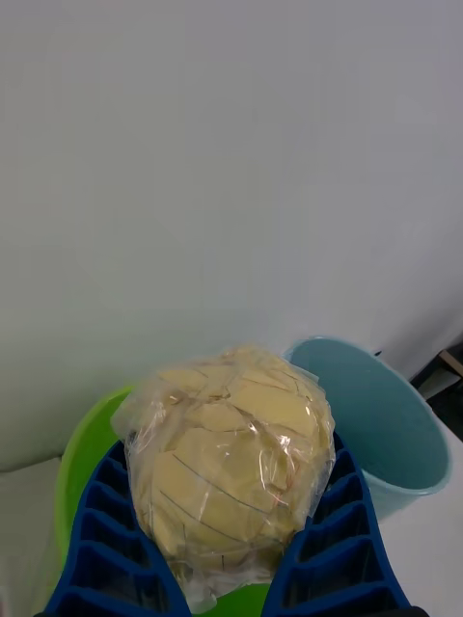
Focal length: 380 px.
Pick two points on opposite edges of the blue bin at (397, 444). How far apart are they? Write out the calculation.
Physical size: about 15.8 cm
Edges: (332, 338), (422, 495)
Size in the image = sqrt((422 - 332)^2 + (495 - 338)^2) = 181 px
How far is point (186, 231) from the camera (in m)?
0.297
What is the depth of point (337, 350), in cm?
39.2
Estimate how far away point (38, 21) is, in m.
0.166
